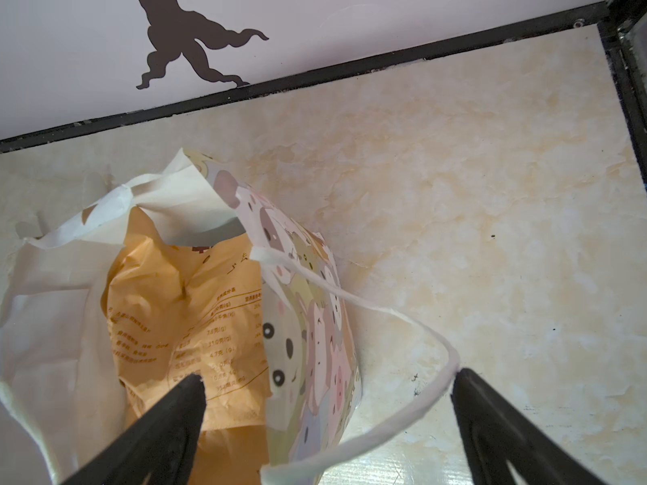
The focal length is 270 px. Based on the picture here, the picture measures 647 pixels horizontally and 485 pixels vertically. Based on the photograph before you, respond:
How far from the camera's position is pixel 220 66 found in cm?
44.0

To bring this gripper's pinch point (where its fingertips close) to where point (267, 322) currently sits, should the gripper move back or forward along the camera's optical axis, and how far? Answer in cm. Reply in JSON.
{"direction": "forward", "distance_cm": 1.8}

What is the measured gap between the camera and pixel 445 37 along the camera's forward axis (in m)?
0.400

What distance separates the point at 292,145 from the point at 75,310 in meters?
0.312

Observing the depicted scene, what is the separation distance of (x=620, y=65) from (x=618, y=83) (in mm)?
31

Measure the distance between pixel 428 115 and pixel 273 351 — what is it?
36.4cm

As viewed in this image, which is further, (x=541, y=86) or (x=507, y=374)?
(x=541, y=86)

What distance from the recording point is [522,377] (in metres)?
0.298

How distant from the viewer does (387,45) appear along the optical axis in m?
0.409

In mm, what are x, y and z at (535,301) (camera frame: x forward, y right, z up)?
(305, 240, -61)

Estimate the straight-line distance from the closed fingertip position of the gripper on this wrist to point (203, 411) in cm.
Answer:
4.3

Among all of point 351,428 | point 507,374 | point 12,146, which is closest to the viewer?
point 507,374

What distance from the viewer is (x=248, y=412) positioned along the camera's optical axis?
15.9 centimetres

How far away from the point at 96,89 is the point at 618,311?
0.803 m

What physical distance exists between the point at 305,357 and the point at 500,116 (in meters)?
0.375

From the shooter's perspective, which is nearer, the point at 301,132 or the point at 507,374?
the point at 507,374

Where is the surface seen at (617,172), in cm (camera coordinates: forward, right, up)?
(30.3, 33.8, 7.5)

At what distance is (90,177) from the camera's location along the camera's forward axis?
49.4 centimetres

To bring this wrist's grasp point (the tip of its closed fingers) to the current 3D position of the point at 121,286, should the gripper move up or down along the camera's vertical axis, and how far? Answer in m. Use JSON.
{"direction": "up", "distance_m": 0.021}

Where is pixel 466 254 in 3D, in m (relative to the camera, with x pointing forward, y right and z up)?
(0.328, 0.174, -0.013)

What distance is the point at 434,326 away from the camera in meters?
0.326

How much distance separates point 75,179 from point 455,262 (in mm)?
658

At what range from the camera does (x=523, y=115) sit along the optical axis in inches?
13.21

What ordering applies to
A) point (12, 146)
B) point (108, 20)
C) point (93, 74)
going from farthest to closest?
point (12, 146), point (93, 74), point (108, 20)

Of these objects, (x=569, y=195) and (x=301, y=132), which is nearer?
(x=569, y=195)

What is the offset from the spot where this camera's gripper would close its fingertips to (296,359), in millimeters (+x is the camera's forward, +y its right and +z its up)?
(33, -13, -5)

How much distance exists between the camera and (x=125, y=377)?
0.156 m
